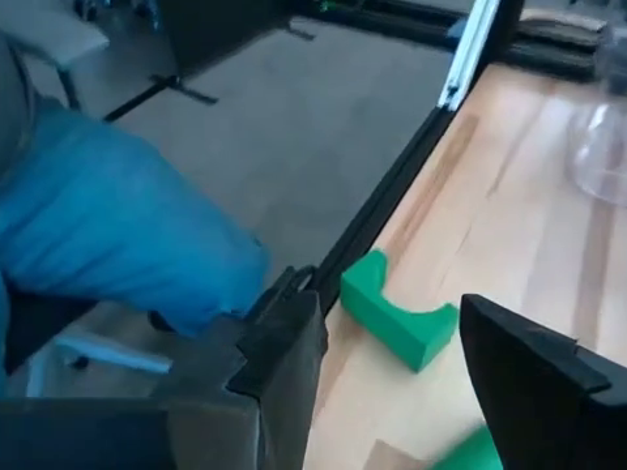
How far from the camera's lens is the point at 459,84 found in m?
0.388

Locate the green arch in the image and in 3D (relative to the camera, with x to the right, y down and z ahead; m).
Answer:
(395, 317), at (0.041, 0.042, 0.212)

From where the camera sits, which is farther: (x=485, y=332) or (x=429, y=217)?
(x=429, y=217)

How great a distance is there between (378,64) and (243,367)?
231.9cm

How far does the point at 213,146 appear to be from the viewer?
5.825ft

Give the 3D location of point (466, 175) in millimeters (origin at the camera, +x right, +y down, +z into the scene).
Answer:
(120, -46, 323)

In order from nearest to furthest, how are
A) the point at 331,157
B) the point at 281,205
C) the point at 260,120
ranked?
the point at 281,205, the point at 331,157, the point at 260,120

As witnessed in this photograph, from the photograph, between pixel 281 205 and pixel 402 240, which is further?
pixel 281 205

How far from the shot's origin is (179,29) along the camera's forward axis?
2.133m

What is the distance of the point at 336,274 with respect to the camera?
0.265 metres

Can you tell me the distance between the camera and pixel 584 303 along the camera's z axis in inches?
9.47

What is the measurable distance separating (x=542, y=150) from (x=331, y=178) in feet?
4.148

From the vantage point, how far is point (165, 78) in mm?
2197

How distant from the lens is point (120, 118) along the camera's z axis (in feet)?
6.405

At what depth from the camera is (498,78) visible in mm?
421

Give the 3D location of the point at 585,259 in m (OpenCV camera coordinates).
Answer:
(0.179, 0.016, 0.263)

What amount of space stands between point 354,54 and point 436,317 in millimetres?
2299

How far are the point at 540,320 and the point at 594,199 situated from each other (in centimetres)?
12.7
